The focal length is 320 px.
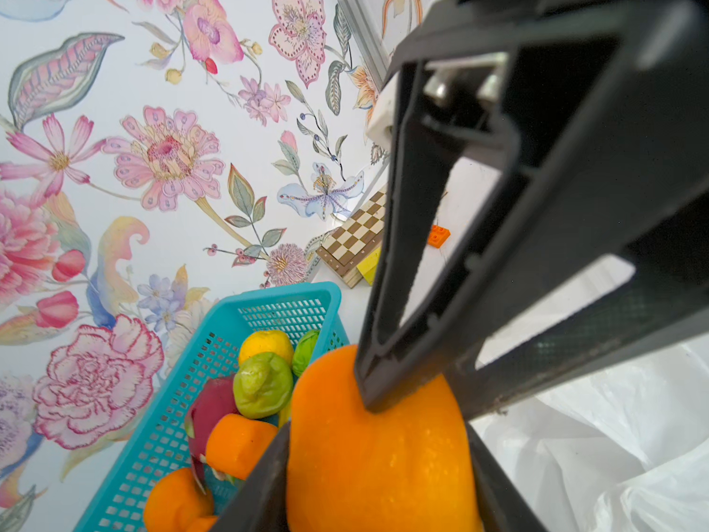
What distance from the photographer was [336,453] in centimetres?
7.3

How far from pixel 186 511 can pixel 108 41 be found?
54.9cm

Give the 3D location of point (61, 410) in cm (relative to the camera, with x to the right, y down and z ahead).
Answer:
(-36.7, 17.1, 43.3)

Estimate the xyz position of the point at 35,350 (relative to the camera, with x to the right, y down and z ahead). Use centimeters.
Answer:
(-38.0, 9.5, 41.4)

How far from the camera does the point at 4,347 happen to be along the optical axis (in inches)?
15.60

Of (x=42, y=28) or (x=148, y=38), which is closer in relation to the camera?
(x=42, y=28)

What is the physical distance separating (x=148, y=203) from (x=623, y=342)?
21.88 inches

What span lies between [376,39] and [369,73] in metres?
0.067

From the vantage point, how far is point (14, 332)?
0.400 metres

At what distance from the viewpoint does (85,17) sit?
1.368ft

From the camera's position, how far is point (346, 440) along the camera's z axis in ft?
0.244

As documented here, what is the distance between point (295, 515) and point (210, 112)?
1.899 feet

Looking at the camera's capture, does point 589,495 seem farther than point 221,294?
No

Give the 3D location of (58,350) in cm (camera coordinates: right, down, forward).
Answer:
(-36.7, 9.8, 42.8)

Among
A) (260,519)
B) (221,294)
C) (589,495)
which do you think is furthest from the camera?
(221,294)

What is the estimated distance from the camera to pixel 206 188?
0.535 meters

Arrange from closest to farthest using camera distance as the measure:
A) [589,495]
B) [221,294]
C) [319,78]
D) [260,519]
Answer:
1. [260,519]
2. [589,495]
3. [221,294]
4. [319,78]

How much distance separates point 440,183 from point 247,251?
0.557 meters

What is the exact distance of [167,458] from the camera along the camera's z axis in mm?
437

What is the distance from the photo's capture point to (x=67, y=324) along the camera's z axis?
43.2 cm

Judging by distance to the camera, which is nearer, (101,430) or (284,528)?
(284,528)

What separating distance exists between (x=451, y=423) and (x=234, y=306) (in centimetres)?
48.2

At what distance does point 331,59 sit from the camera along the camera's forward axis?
26.71 inches
